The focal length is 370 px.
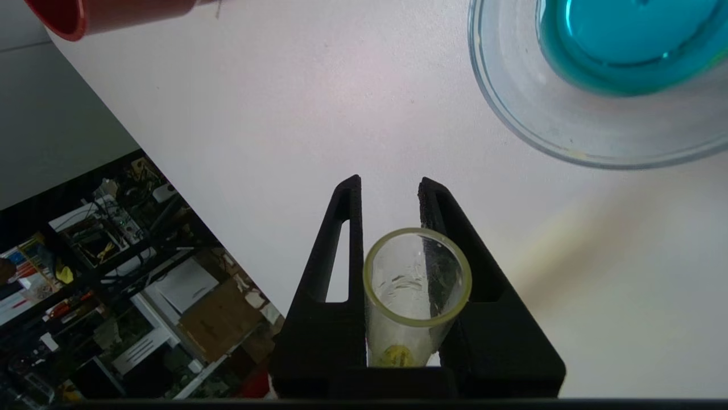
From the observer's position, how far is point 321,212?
0.962 feet

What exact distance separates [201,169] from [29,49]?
283 mm

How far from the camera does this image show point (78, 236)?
7.750 ft

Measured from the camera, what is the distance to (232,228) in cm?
40.3

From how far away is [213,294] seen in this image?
7.544 feet

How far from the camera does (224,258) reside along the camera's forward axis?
255.4cm

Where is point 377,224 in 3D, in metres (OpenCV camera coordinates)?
(0.012, 0.016, 0.262)

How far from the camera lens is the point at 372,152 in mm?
231

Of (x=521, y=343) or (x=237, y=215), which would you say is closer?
(x=521, y=343)

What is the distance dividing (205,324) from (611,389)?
2.340 m

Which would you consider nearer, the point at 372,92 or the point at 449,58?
the point at 449,58

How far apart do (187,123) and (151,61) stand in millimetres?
61

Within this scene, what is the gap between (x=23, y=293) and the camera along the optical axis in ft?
5.854

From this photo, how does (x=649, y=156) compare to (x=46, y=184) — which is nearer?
(x=649, y=156)

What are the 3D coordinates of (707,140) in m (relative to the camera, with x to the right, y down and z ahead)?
(0.101, -0.018, 0.105)

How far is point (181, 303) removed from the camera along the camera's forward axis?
2357 mm

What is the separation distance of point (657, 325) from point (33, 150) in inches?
32.15
